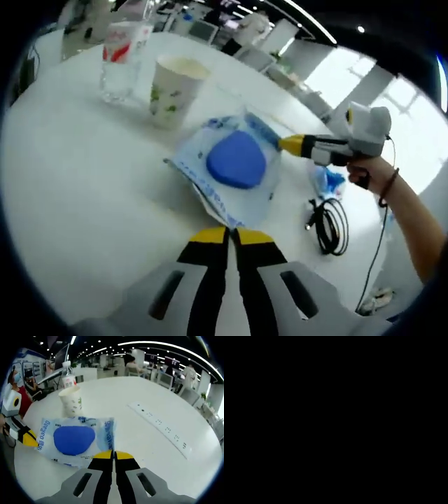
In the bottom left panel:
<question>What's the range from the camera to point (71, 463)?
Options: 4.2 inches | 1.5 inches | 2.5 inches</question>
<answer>4.2 inches</answer>
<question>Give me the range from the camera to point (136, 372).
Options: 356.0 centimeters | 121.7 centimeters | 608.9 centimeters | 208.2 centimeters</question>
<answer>208.2 centimeters</answer>
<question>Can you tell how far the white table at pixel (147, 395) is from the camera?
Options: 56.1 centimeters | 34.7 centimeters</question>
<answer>34.7 centimeters</answer>
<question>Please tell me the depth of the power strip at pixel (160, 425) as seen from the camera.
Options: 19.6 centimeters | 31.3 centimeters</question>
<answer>19.6 centimeters</answer>
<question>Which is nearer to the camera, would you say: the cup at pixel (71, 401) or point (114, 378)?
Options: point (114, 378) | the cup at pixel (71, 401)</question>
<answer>the cup at pixel (71, 401)</answer>
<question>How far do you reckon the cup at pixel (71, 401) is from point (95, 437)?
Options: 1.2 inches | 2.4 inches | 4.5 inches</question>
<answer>4.5 inches</answer>
